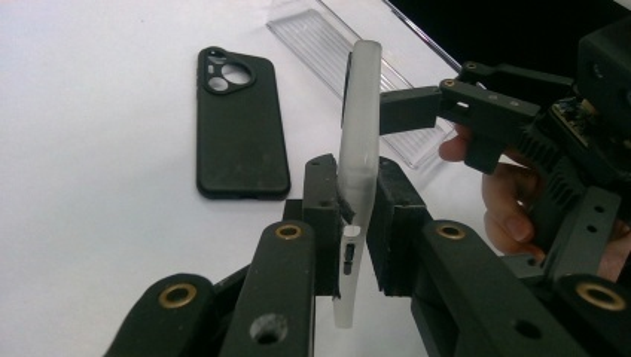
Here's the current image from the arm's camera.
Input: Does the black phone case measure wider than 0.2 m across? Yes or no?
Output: No
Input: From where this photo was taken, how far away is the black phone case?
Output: About 0.274 m
